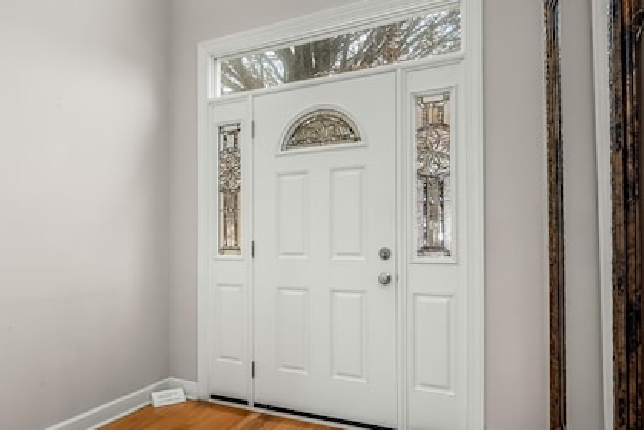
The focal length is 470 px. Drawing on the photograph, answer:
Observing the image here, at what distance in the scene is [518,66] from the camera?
236cm

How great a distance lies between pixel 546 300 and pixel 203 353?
195 centimetres

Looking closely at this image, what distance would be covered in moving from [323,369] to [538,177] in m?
1.47

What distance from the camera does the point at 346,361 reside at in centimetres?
257

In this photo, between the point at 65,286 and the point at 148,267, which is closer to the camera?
the point at 65,286

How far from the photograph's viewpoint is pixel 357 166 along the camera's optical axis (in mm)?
2629

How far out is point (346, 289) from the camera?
2607mm

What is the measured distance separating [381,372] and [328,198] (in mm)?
995

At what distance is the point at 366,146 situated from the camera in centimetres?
262

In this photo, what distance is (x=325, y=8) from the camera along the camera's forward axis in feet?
9.11

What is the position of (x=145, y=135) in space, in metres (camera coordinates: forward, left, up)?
(2.86, 1.12, 0.49)

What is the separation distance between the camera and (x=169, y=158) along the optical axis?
10.0 ft

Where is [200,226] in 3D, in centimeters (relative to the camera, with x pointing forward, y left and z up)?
(294, 79, -8)

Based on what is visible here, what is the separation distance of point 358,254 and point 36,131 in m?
1.76

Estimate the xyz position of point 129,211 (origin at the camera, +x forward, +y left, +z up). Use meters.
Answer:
(2.70, 1.16, 0.02)

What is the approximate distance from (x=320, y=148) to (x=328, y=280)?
76 centimetres

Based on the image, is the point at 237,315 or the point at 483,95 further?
the point at 237,315

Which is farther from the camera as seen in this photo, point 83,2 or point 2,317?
point 83,2

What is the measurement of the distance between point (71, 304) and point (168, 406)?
92 centimetres

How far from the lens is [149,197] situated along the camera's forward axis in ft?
9.40

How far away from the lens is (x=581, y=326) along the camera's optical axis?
153 cm

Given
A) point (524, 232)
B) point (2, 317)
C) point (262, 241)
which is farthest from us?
point (262, 241)

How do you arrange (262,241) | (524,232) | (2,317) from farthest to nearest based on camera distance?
(262,241) > (524,232) > (2,317)
